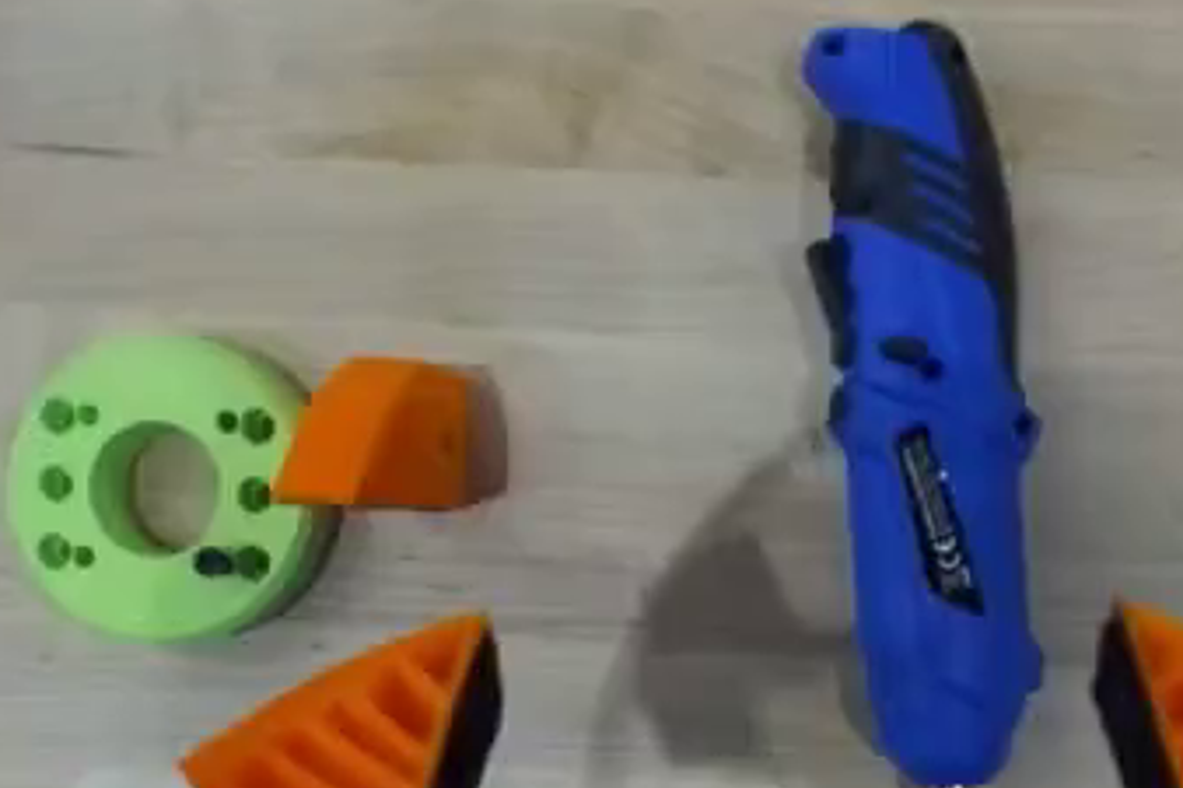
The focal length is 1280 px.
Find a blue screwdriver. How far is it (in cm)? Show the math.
Pixel: (918, 429)
Edges: (842, 454), (1033, 432)
Apparent span = √((1033 - 842)² + (454 - 432)²) = 192 px
Actual span ≈ 5.3 cm
Distance from the camera = focal length · actual span / apparent span = 1280 · 5.3 / 192 = 35.3 cm
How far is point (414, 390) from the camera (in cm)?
32.4
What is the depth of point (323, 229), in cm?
37.7
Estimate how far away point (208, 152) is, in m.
0.38
